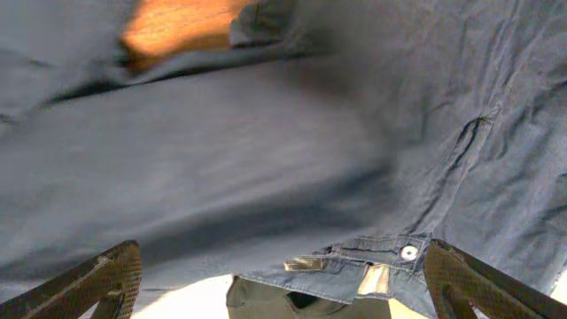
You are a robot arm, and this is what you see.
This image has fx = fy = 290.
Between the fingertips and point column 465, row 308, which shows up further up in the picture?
The fingertips
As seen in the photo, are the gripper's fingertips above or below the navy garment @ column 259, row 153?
Below
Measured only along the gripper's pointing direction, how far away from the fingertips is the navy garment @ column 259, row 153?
17.6 centimetres
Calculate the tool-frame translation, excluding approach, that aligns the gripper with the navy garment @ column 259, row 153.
Left by 2.2 centimetres / down by 3.7 centimetres
